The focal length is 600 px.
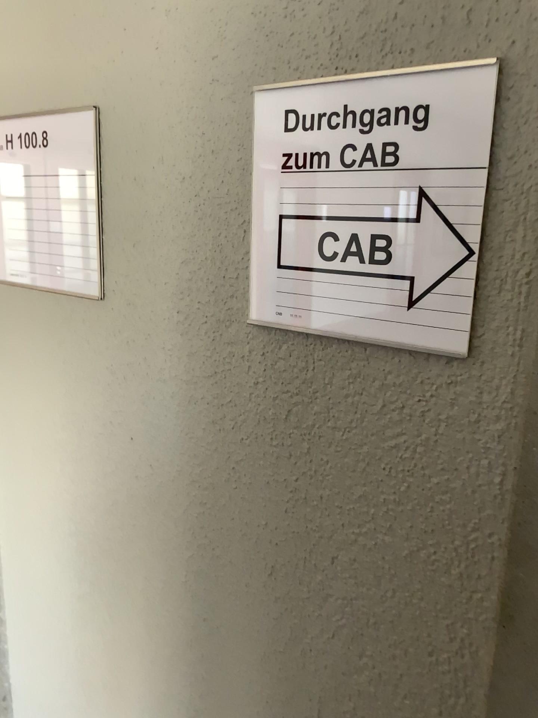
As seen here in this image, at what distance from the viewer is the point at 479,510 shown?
479 mm

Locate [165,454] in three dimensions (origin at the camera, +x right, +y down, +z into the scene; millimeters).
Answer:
(-118, 118, 688)

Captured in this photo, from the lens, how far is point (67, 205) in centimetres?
72

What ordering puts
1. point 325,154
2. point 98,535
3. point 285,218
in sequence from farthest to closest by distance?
point 98,535
point 285,218
point 325,154

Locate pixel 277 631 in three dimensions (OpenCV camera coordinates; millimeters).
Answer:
(10, 293, 629)

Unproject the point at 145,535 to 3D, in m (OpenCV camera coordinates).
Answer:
(-0.15, 0.23, 0.73)

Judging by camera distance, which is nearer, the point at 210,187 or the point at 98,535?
the point at 210,187

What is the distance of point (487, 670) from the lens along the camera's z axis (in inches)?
19.0

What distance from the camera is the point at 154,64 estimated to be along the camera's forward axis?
61 cm

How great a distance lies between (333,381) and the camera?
545mm

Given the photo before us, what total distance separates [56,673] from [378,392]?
2.39 ft

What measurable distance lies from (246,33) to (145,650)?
0.72 m

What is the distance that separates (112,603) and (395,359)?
54 cm

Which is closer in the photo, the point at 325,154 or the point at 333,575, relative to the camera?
the point at 325,154

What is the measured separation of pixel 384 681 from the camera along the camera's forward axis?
557 millimetres

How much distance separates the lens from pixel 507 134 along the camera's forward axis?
424 millimetres

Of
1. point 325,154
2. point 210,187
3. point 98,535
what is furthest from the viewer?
point 98,535

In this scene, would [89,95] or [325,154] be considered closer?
[325,154]

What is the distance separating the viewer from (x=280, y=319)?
56 cm

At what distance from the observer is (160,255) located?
65 centimetres

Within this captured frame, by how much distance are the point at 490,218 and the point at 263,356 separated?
9.7 inches

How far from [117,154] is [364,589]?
0.52m

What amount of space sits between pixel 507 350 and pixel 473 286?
54 millimetres
